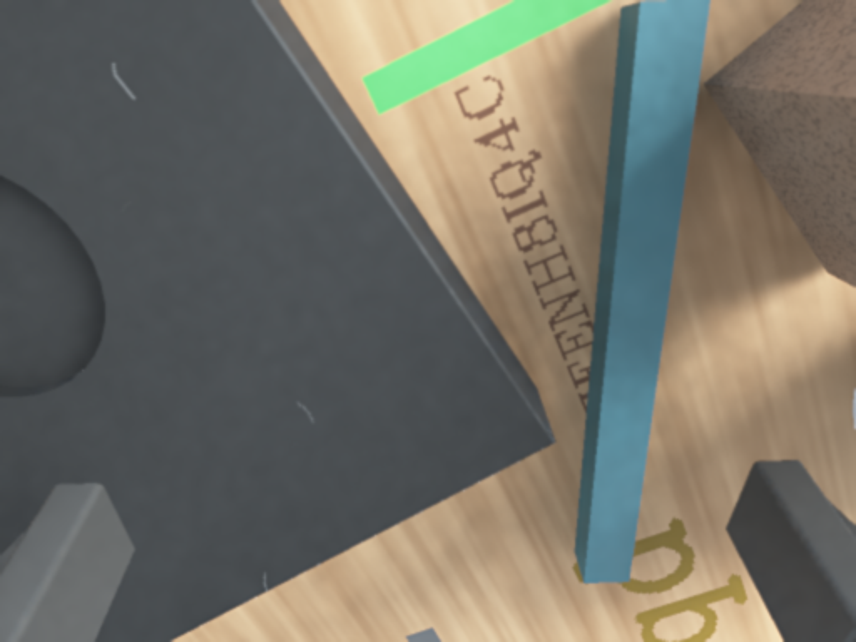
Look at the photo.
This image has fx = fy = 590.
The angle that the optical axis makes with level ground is 66 degrees.
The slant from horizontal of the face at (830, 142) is 90 degrees.
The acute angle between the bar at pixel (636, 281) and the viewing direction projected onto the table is 1 degree.
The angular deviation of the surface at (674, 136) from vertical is 90 degrees.
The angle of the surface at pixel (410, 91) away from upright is 90 degrees.
